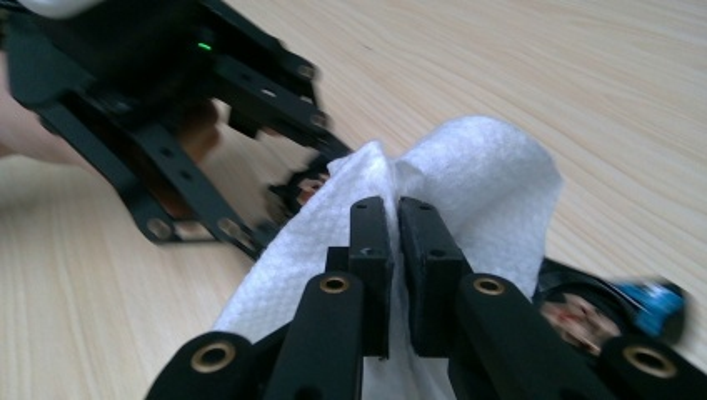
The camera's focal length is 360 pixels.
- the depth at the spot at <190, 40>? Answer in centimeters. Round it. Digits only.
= 14
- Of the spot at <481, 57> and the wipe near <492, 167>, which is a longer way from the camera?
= spot at <481, 57>
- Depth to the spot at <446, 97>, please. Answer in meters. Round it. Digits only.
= 0.26
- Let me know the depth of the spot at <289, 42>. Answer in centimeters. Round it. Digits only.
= 33
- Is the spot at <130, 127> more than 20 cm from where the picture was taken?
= Nope
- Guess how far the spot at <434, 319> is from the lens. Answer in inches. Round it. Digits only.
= 3
